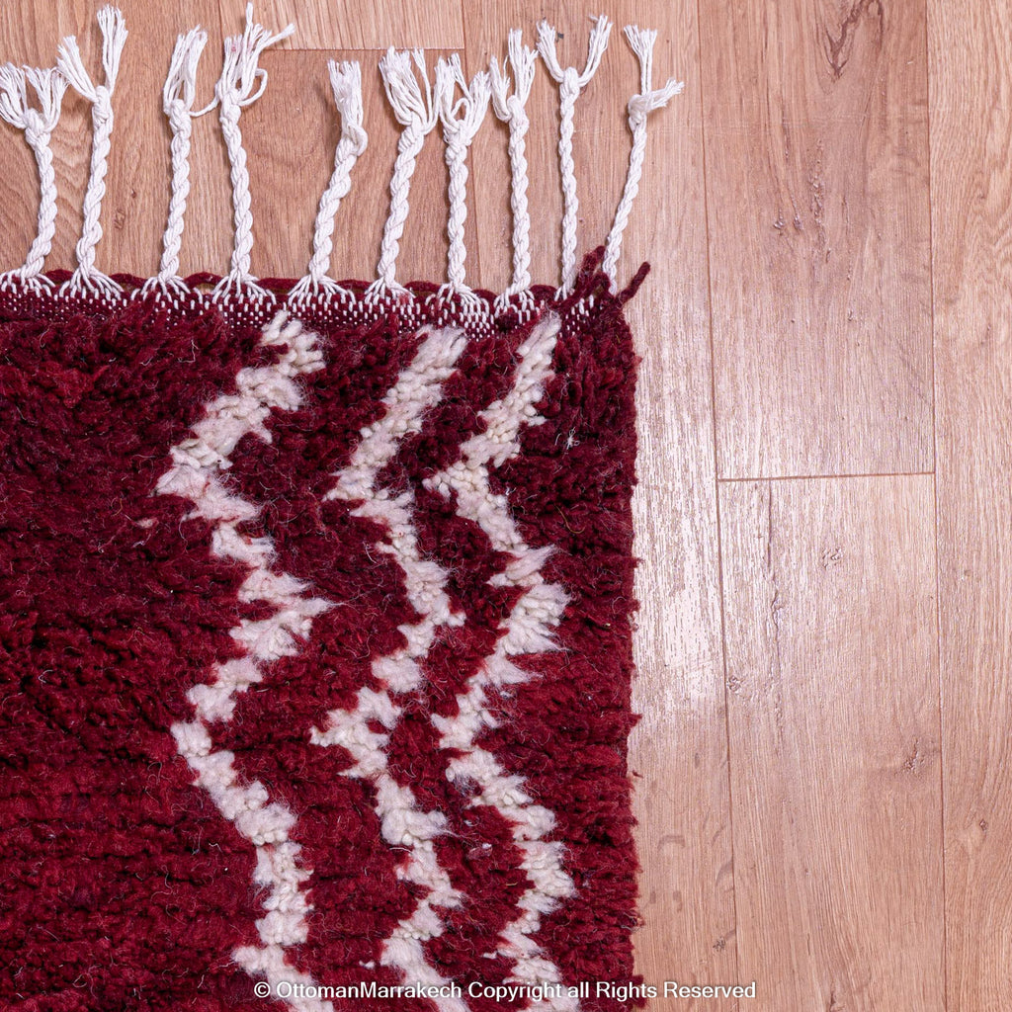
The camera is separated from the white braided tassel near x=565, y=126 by 50.4 cm.
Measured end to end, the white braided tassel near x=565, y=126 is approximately 14.0 cm.
